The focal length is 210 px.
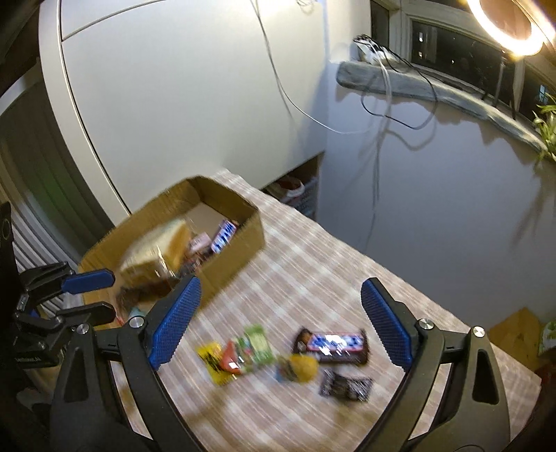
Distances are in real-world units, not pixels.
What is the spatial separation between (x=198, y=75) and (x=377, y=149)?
50.9 cm

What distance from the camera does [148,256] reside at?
0.216 meters

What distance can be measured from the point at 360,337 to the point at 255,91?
49.1cm

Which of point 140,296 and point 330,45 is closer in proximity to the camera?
point 140,296

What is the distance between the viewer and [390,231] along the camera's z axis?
679mm

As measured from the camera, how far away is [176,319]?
3.10 inches

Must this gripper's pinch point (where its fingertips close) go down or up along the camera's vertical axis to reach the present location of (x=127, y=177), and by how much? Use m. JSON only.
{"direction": "up", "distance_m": 0.116}

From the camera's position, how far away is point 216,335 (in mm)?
216

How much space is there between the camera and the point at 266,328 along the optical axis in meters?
0.220

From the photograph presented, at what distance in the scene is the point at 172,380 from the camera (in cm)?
17.0

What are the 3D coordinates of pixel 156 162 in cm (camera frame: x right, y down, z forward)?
(-23.3, -11.0, 35.1)

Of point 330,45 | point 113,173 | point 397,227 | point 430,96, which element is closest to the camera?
point 113,173

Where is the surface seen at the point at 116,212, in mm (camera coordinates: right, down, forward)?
(-307, -14, 323)

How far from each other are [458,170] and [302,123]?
0.455 meters

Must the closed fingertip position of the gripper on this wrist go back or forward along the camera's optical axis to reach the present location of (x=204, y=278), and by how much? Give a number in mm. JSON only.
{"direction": "forward", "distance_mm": 90}

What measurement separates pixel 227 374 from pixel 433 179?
618 millimetres

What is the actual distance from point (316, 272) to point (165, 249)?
0.608ft

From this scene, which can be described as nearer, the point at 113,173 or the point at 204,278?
the point at 204,278

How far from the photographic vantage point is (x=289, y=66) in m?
0.435

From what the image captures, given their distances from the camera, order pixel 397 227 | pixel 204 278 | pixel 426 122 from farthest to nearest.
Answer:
pixel 397 227
pixel 426 122
pixel 204 278

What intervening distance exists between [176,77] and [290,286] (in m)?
0.388

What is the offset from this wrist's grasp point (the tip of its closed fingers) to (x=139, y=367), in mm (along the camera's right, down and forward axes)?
(-45, 10, -84)

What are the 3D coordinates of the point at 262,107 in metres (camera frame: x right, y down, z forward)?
(-0.037, -0.265, 0.458)

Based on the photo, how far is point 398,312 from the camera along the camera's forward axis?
0.247 ft

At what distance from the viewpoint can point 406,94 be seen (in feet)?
1.293

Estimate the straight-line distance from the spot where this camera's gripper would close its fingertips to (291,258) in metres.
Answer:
0.153

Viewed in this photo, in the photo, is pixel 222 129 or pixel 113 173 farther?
pixel 222 129
